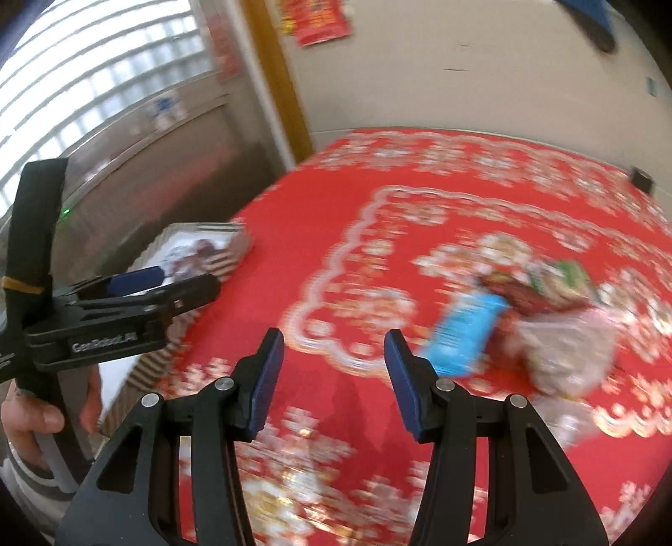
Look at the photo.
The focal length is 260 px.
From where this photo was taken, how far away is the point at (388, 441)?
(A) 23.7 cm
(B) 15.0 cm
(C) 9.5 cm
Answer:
B
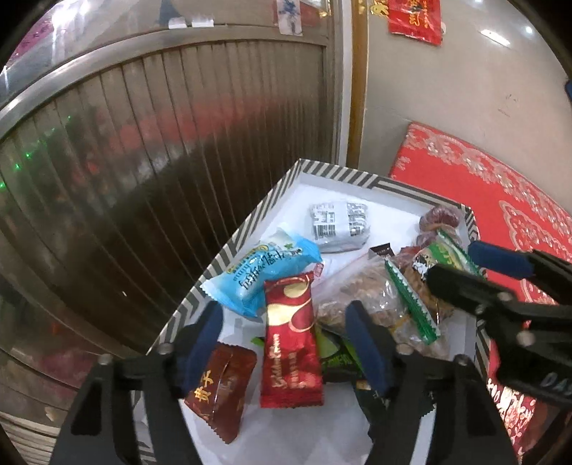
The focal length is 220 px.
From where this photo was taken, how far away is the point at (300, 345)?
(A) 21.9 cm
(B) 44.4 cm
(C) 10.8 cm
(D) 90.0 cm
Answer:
C
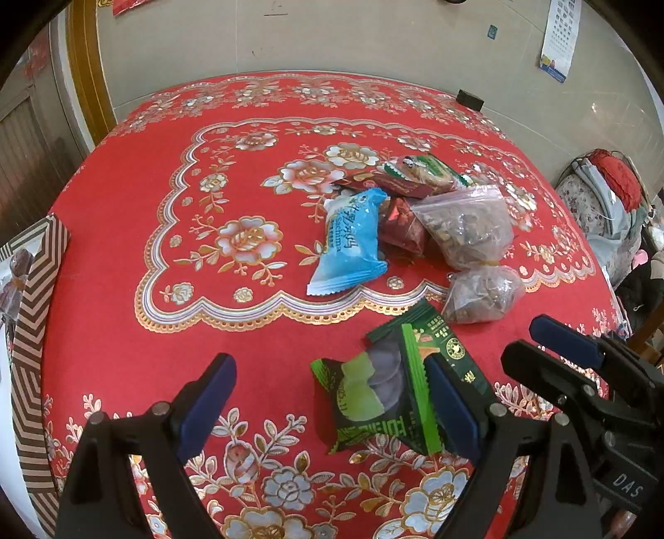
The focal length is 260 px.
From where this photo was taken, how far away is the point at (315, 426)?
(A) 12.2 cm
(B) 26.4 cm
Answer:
A
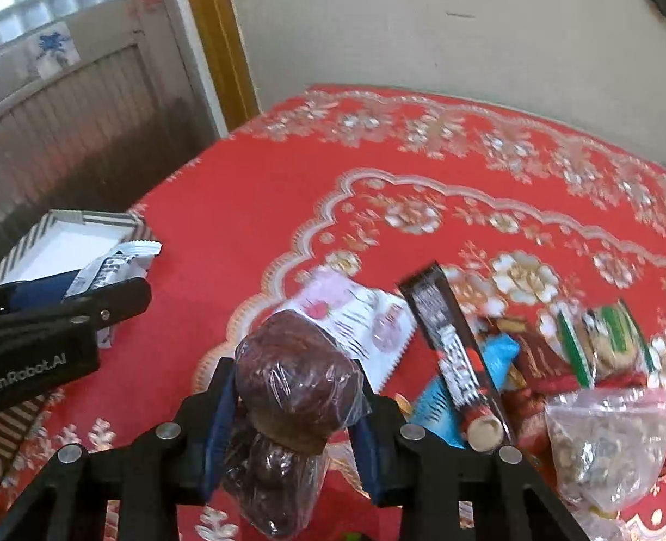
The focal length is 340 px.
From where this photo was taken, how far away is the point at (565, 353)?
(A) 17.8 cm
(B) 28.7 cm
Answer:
A
